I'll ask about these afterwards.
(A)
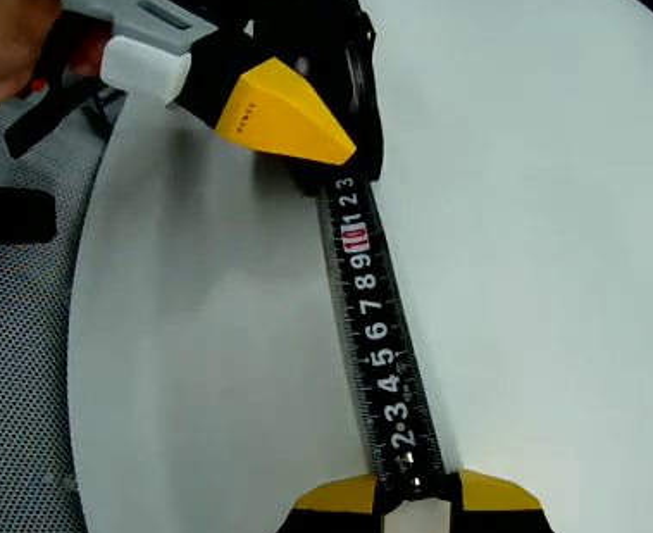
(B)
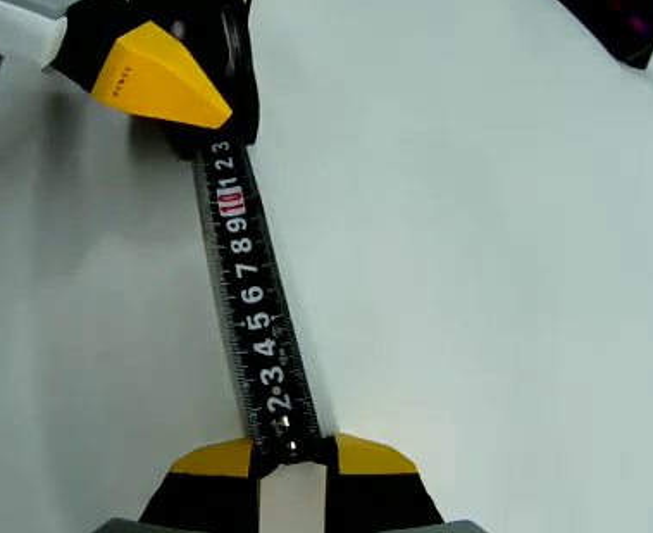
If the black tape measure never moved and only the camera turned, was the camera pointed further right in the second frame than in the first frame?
Yes

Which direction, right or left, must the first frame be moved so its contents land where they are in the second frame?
Left

